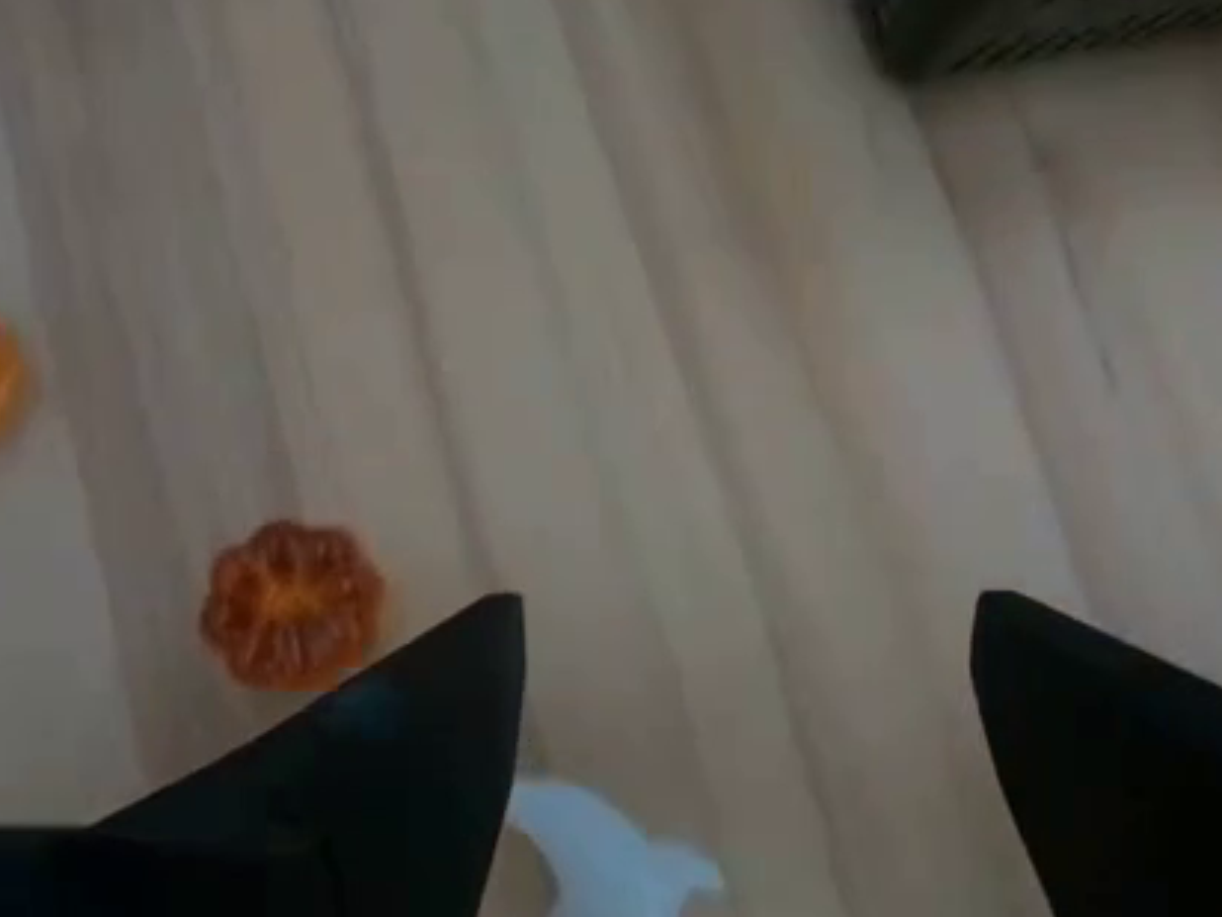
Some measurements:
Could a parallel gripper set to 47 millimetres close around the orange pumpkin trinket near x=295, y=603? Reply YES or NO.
YES.
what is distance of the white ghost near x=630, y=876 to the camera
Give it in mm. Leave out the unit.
139
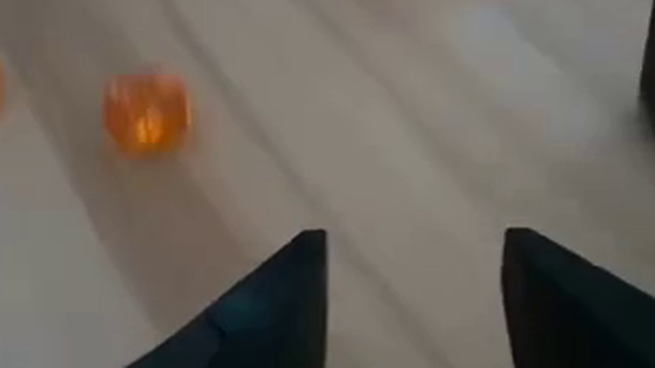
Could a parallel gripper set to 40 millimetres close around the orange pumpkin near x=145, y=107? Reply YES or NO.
YES.
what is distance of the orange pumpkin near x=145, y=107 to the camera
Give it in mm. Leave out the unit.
187
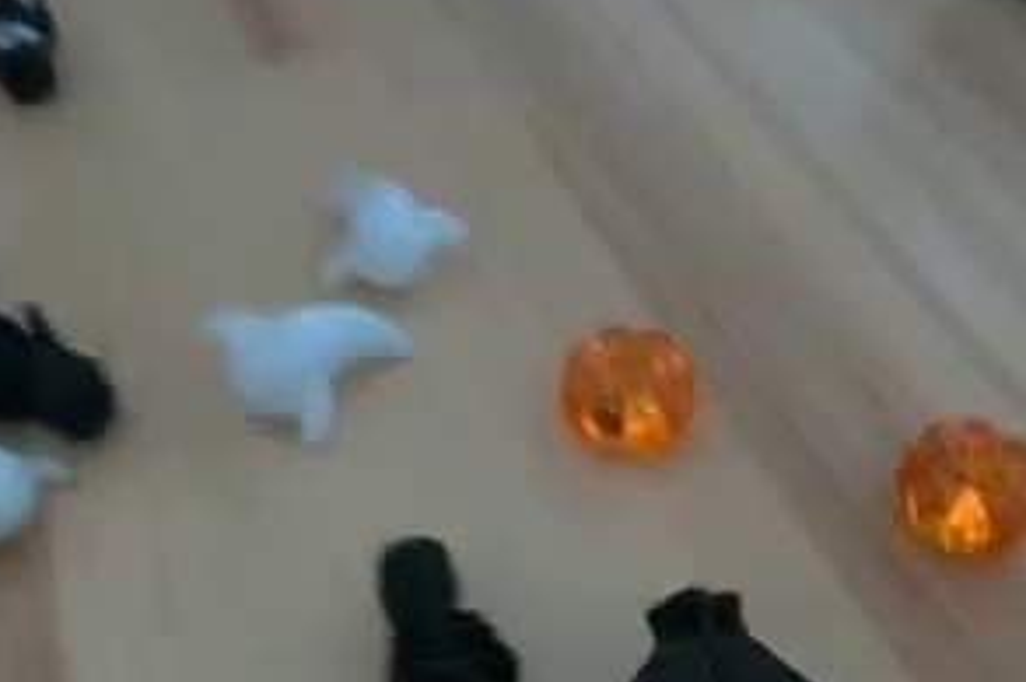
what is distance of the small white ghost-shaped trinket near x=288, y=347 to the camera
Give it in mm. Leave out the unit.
184
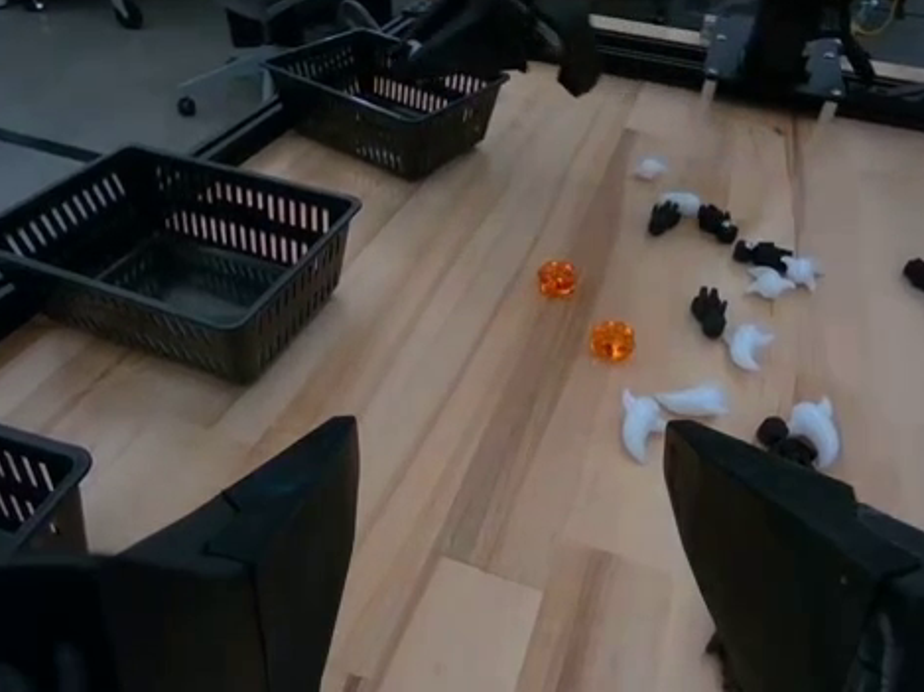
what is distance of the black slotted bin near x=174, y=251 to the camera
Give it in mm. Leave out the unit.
380
